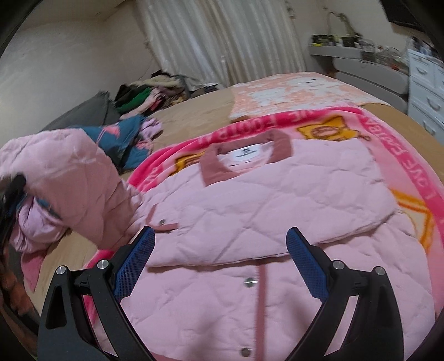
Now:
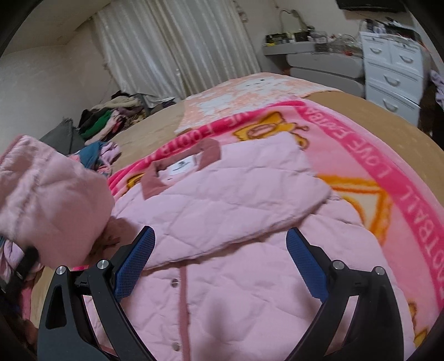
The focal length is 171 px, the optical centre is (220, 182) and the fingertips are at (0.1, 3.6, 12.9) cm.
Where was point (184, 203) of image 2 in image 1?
[266, 194]
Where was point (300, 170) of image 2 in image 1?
[377, 180]
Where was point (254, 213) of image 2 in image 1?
[342, 214]
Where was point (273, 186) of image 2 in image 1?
[357, 191]
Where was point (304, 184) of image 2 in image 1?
[382, 193]
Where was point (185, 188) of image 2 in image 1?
[264, 178]
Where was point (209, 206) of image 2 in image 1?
[297, 201]
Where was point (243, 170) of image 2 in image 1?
[327, 169]
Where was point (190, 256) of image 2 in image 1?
[277, 254]
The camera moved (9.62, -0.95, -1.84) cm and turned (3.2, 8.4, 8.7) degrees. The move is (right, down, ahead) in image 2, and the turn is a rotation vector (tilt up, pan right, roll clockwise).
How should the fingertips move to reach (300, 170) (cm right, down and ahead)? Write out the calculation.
Match in image 1: (377, 180)
Lens distortion: too large to triangulate
Depth ≈ 23.9 cm
Right of the camera ≈ 12.3 cm
Down from the camera ≈ -1.8 cm
From the fingertips = (right, down, depth) - fingertips = (12.3, -1.8, 23.9) - (0.1, 3.6, 12.9) = (12.2, -5.4, 11.0) cm
Between the fingers? no
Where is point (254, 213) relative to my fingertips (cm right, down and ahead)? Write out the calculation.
Match in image 1: (342, 214)
Lens distortion: too large to triangulate
Depth ≈ 22.4 cm
Right of the camera ≈ 4.6 cm
Down from the camera ≈ 4.1 cm
From the fingertips = (right, down, depth) - fingertips = (4.6, 4.1, 22.4) - (0.1, 3.6, 12.9) = (4.5, 0.5, 9.5) cm
Between the fingers? no
